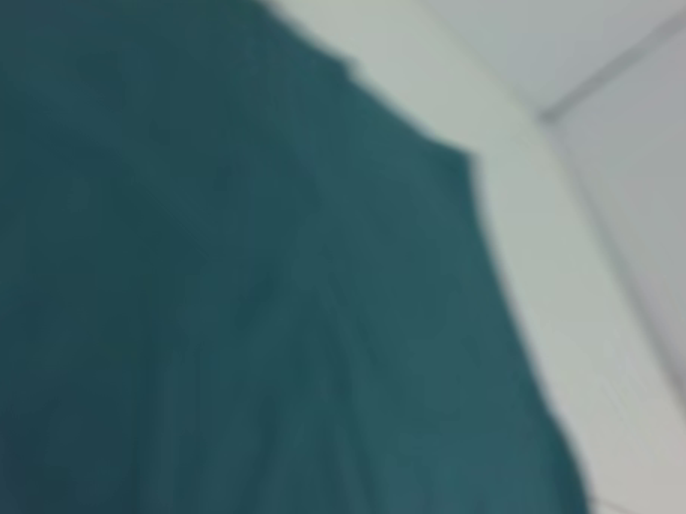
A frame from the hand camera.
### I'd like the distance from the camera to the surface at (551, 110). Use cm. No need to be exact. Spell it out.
one hundred fifteen centimetres

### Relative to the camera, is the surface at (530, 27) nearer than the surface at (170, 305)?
nope

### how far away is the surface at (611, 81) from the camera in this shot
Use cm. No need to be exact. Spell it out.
one hundred fourteen centimetres

